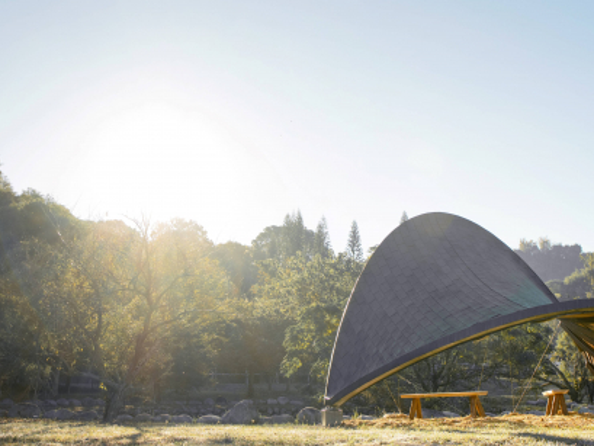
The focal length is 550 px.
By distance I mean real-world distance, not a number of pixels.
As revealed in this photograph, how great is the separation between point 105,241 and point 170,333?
321 centimetres

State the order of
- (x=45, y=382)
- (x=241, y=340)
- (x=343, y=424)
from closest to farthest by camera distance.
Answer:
(x=343, y=424) < (x=45, y=382) < (x=241, y=340)

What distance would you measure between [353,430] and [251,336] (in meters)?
27.1

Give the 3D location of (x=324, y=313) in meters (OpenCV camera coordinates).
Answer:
(1.15, 3.77, 22.78)

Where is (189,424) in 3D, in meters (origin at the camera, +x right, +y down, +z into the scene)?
(-2.51, 4.72, 12.69)

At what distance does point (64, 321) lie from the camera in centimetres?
1543

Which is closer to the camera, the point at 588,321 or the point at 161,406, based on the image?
the point at 588,321

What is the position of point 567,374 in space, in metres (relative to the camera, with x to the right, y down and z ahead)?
(11.93, 6.69, 24.19)

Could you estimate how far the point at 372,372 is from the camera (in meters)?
11.9

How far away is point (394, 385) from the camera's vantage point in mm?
21350

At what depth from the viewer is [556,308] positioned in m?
10.8

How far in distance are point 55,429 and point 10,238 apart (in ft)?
54.3

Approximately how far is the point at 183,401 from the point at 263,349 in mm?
6422

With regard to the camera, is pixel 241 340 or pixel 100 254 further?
pixel 241 340

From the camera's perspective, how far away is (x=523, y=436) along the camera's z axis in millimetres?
8095

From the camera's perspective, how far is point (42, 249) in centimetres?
2397

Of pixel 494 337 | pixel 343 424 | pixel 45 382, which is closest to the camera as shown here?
pixel 343 424

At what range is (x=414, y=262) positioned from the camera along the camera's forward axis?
47.4 ft

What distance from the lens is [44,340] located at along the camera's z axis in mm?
19651

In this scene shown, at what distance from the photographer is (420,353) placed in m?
11.2

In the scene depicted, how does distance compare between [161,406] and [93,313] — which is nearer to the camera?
[93,313]

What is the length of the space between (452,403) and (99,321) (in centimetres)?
1565

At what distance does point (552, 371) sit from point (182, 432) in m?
18.7
